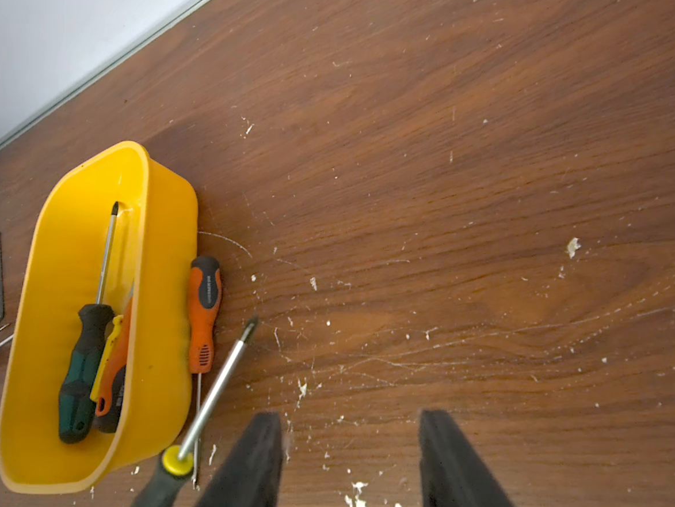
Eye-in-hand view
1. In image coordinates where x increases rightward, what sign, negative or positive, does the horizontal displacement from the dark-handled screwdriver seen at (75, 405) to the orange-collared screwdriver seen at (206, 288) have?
Positive
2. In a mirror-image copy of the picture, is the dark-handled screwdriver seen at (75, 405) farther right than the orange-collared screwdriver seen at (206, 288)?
Yes
